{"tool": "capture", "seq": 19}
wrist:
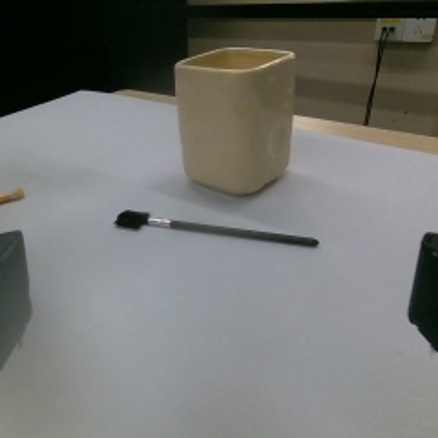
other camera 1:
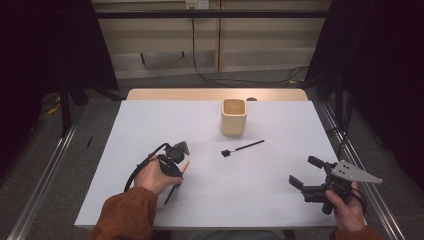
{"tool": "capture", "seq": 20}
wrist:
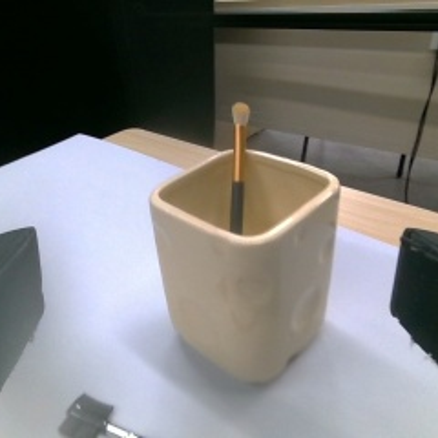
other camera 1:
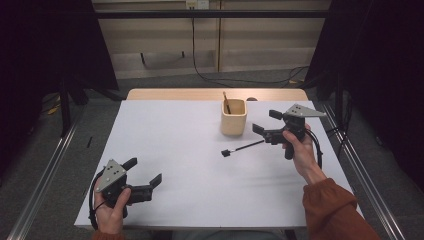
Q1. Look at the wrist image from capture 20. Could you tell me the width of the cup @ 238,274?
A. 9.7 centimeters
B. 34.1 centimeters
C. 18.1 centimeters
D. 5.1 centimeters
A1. A

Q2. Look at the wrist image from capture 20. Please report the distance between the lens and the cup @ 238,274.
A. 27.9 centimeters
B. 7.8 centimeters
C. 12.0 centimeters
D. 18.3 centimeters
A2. D

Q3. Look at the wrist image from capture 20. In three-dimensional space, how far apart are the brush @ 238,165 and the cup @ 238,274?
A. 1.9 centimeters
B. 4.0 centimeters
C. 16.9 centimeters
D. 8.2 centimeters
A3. D

